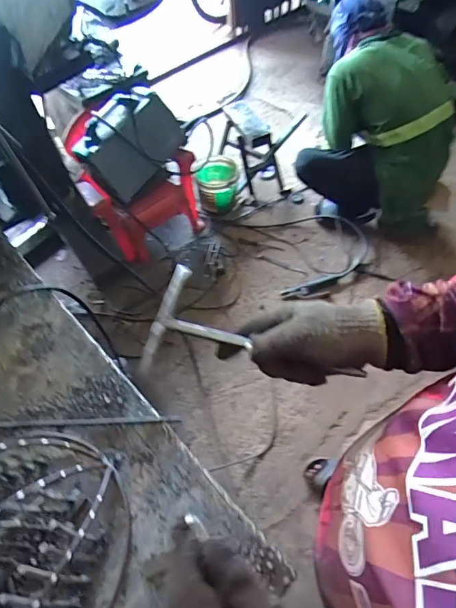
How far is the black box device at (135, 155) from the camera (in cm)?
153.8
